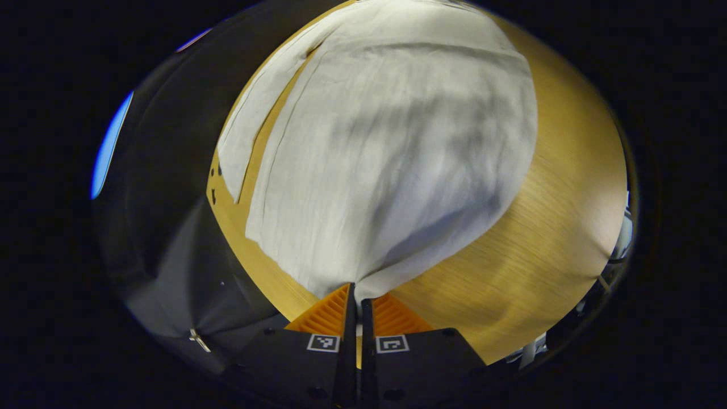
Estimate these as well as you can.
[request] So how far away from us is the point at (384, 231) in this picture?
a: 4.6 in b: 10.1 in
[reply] a: 4.6 in
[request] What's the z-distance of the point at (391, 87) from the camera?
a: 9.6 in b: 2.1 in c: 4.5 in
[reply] c: 4.5 in
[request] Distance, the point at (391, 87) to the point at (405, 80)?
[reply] 0.5 in
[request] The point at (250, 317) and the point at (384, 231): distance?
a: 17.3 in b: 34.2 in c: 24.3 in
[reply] c: 24.3 in
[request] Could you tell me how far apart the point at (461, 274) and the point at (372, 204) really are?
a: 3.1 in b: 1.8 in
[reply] a: 3.1 in
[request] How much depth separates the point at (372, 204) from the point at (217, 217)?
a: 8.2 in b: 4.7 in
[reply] a: 8.2 in
